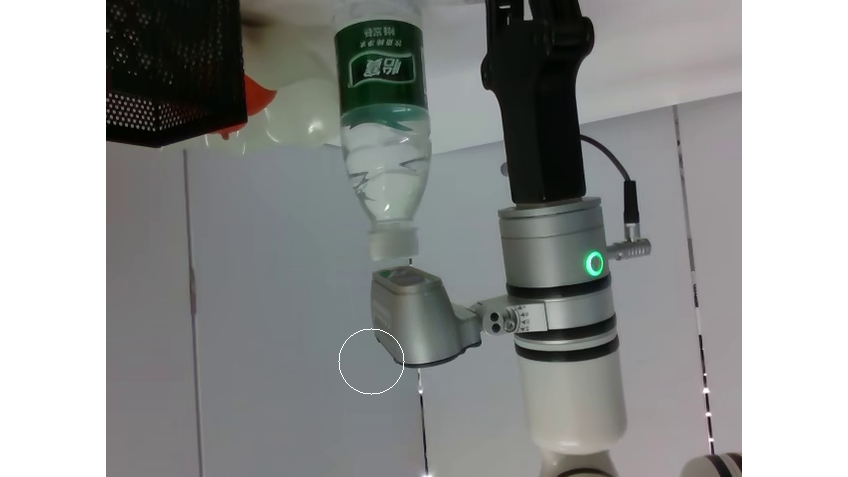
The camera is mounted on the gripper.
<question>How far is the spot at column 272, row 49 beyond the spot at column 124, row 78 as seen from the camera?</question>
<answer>167mm.</answer>
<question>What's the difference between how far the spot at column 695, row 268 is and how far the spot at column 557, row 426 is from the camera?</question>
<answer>448mm.</answer>
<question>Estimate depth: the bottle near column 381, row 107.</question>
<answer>376mm.</answer>
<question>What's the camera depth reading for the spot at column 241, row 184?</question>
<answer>699mm.</answer>
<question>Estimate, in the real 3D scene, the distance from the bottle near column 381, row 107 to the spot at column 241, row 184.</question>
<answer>371mm.</answer>
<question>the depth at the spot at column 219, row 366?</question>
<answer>646mm.</answer>
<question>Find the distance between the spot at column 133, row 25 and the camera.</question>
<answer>245mm.</answer>
